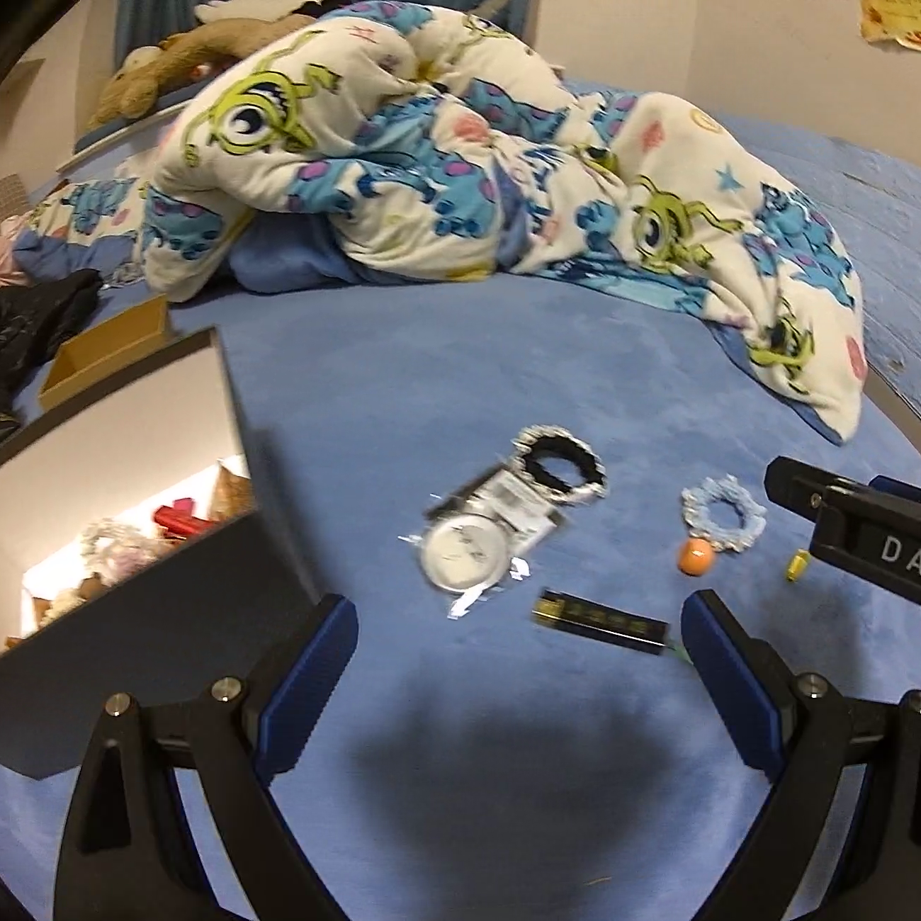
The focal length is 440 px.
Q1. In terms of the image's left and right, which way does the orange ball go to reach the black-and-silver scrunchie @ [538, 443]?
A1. left

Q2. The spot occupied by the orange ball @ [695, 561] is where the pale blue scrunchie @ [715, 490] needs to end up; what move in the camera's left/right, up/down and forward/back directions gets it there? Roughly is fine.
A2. 34 mm to the left, then 44 mm down, then 45 mm back

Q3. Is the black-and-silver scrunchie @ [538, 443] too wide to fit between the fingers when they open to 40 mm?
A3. yep

